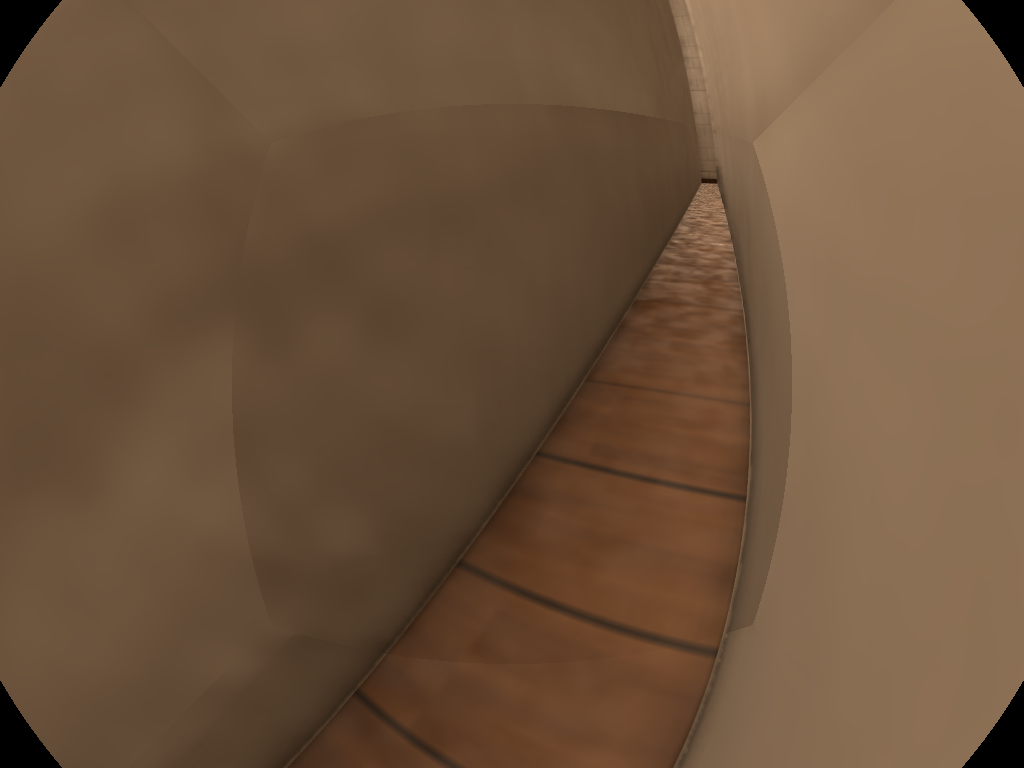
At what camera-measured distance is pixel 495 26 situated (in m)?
0.18

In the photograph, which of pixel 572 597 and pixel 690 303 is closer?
pixel 572 597

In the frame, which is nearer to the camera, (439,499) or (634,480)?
(439,499)

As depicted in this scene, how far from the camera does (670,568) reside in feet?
0.68

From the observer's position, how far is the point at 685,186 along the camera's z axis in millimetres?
1452

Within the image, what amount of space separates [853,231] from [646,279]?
2.138ft

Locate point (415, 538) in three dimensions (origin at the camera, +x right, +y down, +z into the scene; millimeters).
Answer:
(-62, 99, 208)

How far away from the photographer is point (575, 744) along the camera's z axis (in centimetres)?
12.3

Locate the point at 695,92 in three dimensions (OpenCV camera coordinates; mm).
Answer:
(2148, -3413, 2788)

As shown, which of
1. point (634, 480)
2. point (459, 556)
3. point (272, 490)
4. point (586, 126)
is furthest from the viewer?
point (586, 126)

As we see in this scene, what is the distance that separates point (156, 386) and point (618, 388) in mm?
399

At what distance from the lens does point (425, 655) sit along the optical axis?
0.606 feet

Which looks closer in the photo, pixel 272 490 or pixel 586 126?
pixel 272 490

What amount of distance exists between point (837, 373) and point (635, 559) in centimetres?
18.4

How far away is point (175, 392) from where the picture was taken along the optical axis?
87 mm

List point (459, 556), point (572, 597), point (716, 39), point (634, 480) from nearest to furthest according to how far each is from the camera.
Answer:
point (572, 597) < point (459, 556) < point (634, 480) < point (716, 39)

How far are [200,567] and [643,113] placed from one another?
3.176 ft

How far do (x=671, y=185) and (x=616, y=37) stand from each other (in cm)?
64.5

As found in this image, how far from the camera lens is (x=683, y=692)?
0.439ft

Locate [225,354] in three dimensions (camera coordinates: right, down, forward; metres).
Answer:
(-0.107, -0.011, 0.103)

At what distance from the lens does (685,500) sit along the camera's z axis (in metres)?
0.25

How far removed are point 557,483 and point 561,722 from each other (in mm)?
194

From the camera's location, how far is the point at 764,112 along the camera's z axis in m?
0.18
